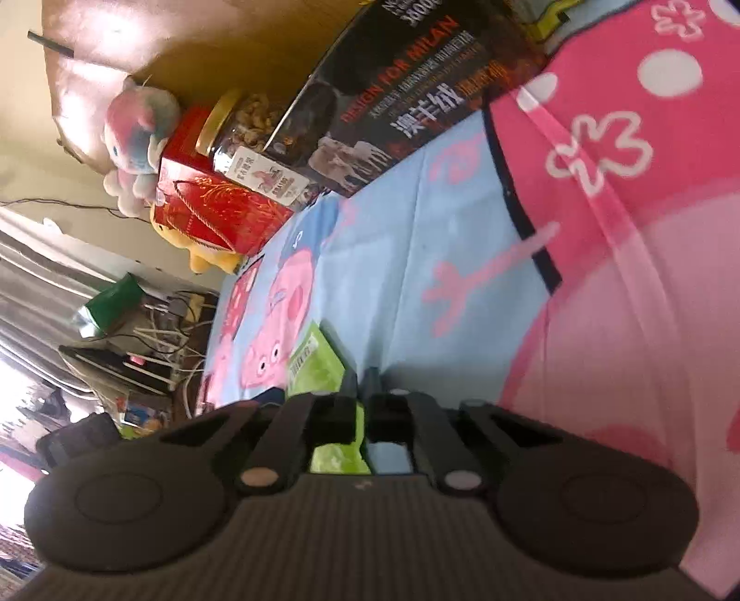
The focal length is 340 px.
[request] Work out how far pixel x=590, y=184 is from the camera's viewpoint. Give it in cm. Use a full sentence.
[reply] From where the picture was taken, pixel x=590, y=184 is about 9.3cm away.
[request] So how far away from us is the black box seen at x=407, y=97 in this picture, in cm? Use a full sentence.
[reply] The distance between the lens and the black box seen at x=407, y=97 is 17.1cm.
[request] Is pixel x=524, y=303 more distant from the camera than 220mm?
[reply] Nope
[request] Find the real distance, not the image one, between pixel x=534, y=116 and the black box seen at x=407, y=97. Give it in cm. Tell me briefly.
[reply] Straight-line distance, pixel x=534, y=116 to the black box seen at x=407, y=97: 7.6cm.
